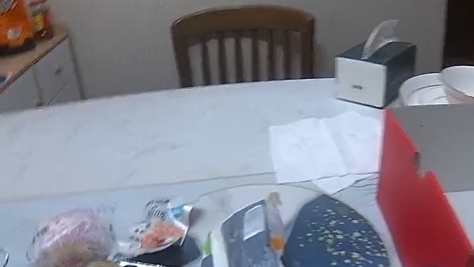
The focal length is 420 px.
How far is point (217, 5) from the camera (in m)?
1.254
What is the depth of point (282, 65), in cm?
133.9
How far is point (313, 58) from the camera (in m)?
1.263
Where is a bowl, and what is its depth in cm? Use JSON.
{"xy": [471, 78], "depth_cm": 54.3}
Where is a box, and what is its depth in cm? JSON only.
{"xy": [370, 81], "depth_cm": 62.9}
